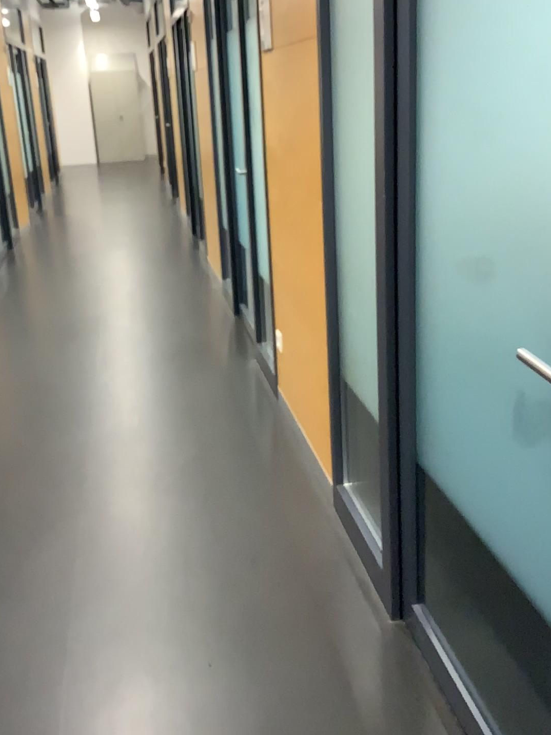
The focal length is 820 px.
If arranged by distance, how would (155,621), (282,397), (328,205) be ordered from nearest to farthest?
(155,621), (328,205), (282,397)

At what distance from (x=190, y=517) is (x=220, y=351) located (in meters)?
1.78

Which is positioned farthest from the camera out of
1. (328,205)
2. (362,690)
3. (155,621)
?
(328,205)

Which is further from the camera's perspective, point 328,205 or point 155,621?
point 328,205

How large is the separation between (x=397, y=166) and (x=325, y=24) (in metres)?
0.77

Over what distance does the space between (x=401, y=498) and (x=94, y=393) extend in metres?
2.11

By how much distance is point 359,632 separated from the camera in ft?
7.46

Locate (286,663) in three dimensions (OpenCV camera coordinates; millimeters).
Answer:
(26, 755, 2168)

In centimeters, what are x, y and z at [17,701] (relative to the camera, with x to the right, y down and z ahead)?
(-64, 82, 206)

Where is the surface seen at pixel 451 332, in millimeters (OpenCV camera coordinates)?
(379, -76, 1791)

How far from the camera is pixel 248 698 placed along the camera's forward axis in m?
2.06

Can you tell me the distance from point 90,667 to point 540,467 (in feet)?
4.38

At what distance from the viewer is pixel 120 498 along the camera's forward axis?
3031 mm

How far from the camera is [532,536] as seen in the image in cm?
150

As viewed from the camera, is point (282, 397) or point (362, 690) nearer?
point (362, 690)

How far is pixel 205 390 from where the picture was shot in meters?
4.02

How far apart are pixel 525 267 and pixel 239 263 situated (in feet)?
10.3

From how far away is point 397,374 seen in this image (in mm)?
2165

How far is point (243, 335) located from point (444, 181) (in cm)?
290

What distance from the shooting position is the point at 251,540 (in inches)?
108

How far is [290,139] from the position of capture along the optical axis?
8.99ft

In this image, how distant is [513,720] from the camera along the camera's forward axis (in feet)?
6.24
